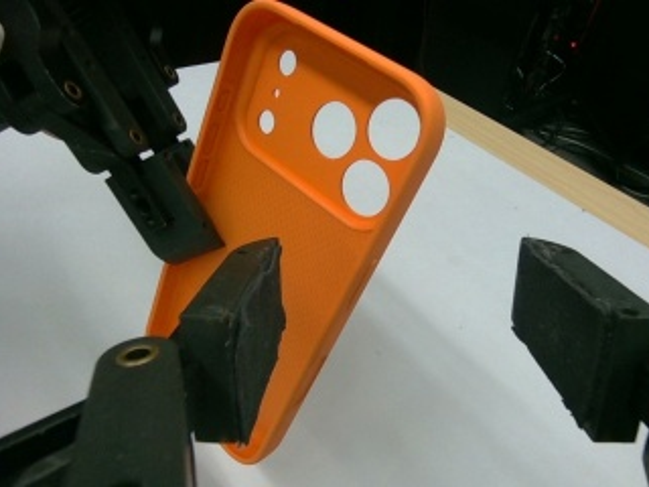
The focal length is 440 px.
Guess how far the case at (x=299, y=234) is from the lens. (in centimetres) The camera is 14.8 centimetres from the case at (x=299, y=234).
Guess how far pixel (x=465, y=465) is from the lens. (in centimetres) The camera is 20.6 centimetres from pixel (x=465, y=465).
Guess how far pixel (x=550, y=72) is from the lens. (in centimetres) The camera is 180.1 centimetres from pixel (x=550, y=72).
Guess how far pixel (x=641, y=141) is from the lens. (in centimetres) The camera is 163.6 centimetres from pixel (x=641, y=141).
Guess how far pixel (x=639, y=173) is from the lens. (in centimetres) The camera is 159.5 centimetres from pixel (x=639, y=173).
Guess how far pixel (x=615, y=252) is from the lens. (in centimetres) The camera is 32.2 centimetres from pixel (x=615, y=252).
